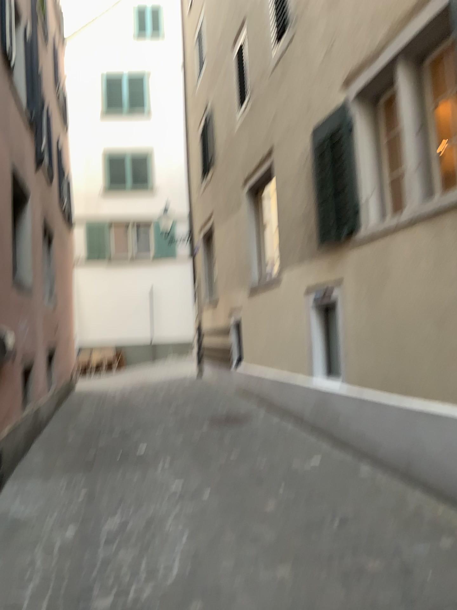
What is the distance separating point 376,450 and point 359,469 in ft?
0.92

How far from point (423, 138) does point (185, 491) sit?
372 centimetres

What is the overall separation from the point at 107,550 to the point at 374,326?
3.09 meters

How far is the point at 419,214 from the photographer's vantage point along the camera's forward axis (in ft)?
14.1

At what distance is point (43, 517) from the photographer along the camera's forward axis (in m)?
3.96

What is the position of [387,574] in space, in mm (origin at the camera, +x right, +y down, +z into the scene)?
(896, 1531, 2887)

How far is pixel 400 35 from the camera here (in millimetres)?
4324

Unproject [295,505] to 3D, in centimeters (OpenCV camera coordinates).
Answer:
(51, 156, 395)

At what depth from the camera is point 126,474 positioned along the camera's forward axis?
495cm

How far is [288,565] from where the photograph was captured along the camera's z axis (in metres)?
3.05

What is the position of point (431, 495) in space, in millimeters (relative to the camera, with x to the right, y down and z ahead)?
(1591, 1518, 4035)

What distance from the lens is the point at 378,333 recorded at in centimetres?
492

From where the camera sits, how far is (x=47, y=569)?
315 cm

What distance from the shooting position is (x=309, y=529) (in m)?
3.51

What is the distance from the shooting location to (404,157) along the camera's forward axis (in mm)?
4586
